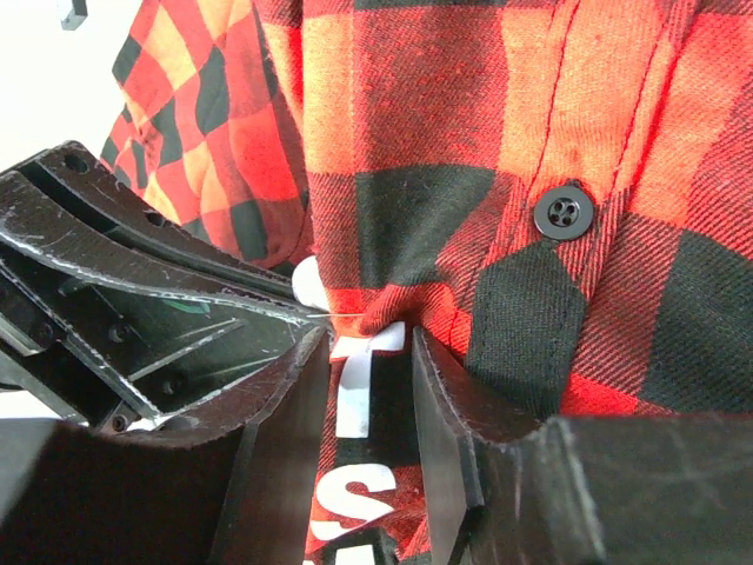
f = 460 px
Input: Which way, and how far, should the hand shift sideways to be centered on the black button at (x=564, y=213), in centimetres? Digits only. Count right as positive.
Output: 4.6
